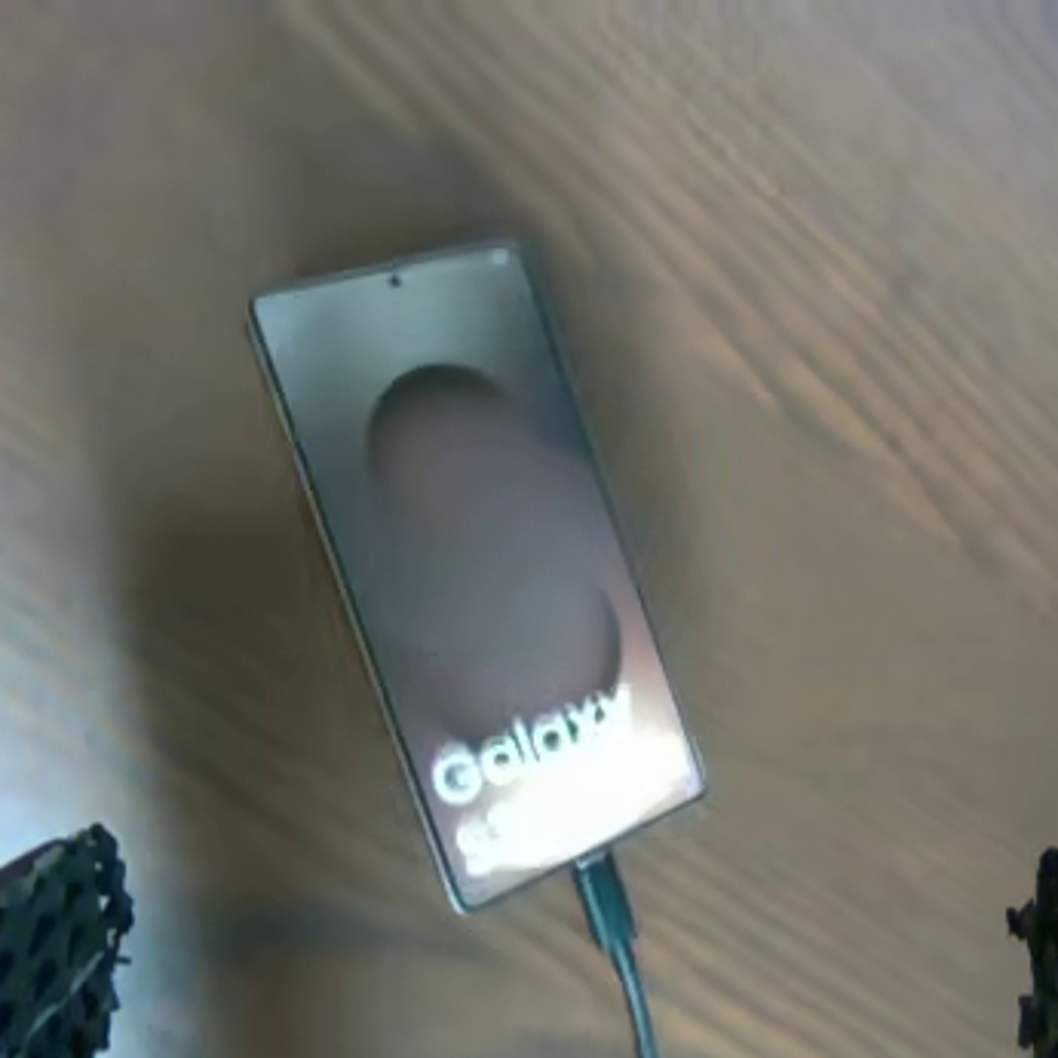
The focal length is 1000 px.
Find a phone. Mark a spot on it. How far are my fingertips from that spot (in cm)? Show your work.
Where the fingertips would meet: pixel (587, 908), depth ~ 9.5 cm
Phone: pixel (409, 348), depth ~ 25.7 cm
Ahead = object depth - fingertip depth = 25.7 - 9.5 = 16.2 cm
Right of the fingertips ~ -4.8 cm
Down from the fingertips ~ -8.7 cm
Total distance = sqrt(ahead**2 + right**2 + down**2) = sqrt(16.2**2 + (-4.8)**2 + (-8.7)**2) = 19.0 cm
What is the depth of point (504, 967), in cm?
25.7
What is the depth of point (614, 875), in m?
0.27
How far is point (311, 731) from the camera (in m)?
0.24
